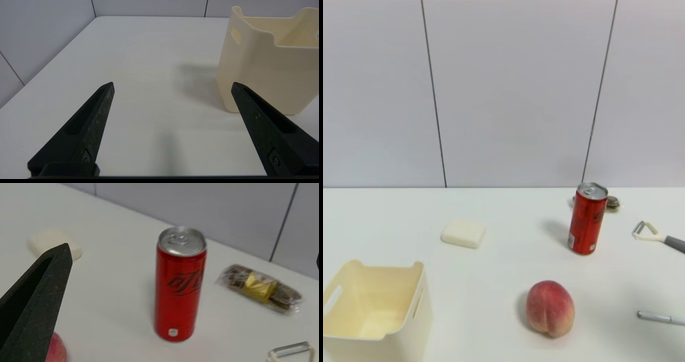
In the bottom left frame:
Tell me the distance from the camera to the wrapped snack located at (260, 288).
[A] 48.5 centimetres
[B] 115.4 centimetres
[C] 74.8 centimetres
A
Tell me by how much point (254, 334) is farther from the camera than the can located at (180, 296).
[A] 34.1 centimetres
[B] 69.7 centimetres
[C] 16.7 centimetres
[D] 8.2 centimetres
D
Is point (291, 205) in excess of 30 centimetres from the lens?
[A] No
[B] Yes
B
